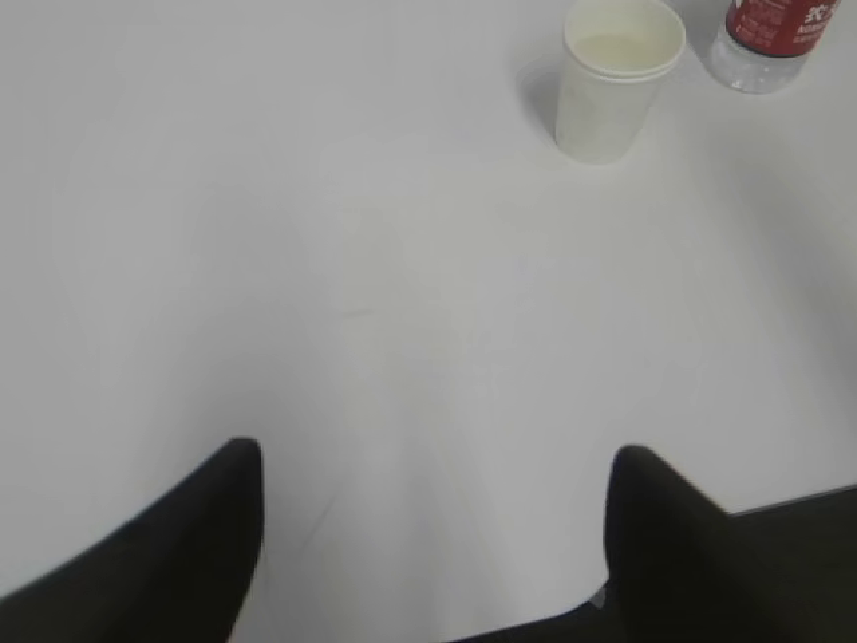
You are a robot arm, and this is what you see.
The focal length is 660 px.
1. Robot: what's my move to the bottle located at (763, 46) in my own frame, on all axes? I need it in meters.
right 0.213, up 0.071, forward 0.363
2. Determine the lateral and vertical displacement of the end effector required to align it with the cup located at (623, 43) in the gripper frame. I need it in meters.
right 0.109, up 0.073
3. How much approach distance remains between the fingertips and the cup located at (623, 43)? I need it in meters. Leave out the unit.
0.315
